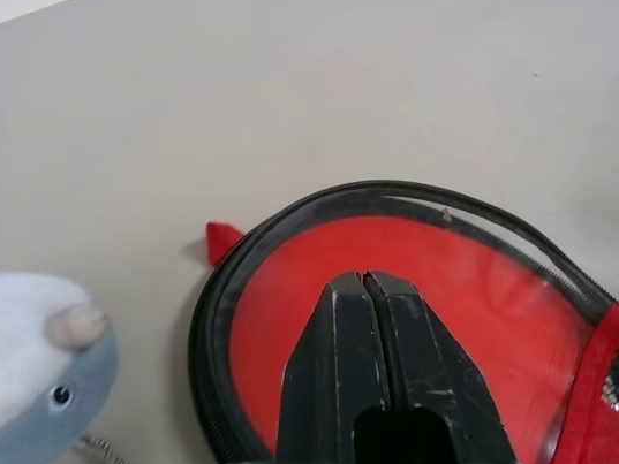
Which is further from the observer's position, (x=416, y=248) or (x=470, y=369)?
(x=416, y=248)

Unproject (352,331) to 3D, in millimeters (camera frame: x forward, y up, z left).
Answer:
(70, -15, -7)

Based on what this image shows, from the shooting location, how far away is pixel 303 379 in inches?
2.61

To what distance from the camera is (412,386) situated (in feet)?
0.20

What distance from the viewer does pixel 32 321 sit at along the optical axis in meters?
0.18

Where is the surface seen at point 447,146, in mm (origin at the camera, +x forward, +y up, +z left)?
(288, 54, -88)

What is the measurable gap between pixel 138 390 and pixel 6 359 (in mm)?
51

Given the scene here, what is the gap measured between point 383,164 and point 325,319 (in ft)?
0.68

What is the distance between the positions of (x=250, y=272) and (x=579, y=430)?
5.91 inches

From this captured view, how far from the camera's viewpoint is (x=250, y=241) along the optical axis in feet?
0.70

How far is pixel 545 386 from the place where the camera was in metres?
0.18

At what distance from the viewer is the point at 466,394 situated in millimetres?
61

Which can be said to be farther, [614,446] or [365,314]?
[614,446]

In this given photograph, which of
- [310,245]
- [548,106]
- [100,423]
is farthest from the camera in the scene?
[548,106]

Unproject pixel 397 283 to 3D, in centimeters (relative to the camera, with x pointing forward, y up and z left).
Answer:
(8.4, -1.0, -1.6)

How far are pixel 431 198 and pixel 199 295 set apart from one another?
133 millimetres

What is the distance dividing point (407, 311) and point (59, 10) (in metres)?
0.41

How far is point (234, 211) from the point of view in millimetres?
234

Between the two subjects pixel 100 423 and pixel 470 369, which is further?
pixel 100 423

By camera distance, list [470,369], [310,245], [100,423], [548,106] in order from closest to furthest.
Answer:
[470,369], [100,423], [310,245], [548,106]

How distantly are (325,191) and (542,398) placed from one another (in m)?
0.14

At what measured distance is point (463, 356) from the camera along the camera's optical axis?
0.07 meters

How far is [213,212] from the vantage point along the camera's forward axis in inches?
9.21
